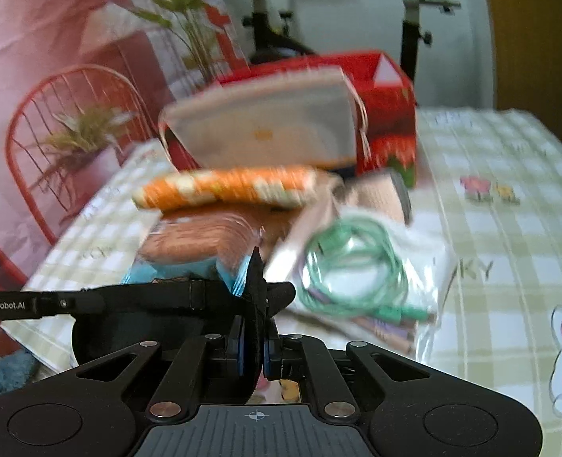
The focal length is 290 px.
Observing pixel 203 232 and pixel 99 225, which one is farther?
pixel 99 225

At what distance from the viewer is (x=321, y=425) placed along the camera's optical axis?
0.160ft

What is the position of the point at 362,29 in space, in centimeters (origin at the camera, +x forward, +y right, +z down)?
(105.8, 37.7, -88.3)

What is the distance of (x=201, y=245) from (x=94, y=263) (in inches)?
10.91

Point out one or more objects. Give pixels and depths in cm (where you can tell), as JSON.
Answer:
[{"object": "red wire chair", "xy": [69, 135]}, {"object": "red box", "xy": [386, 95], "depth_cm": 25.8}, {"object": "coiled green cable", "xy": [354, 269]}, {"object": "grey pouch", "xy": [267, 131], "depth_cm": 26.5}]

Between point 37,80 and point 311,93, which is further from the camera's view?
point 37,80

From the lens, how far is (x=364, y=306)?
0.21 m

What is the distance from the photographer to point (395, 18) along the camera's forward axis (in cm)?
95.5

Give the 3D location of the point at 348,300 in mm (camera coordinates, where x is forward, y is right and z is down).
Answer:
(214, 52, 53)

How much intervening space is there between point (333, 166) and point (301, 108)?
6.8 centimetres

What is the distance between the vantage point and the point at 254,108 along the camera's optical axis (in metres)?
0.24

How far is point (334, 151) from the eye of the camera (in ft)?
0.89

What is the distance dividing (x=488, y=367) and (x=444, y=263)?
3.68 inches

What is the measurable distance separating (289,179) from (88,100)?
65.3 cm

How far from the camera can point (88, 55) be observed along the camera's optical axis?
0.53 meters

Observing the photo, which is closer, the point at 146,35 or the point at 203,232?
the point at 203,232

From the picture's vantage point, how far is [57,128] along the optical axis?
0.51 m

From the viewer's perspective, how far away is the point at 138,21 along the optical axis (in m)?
0.62
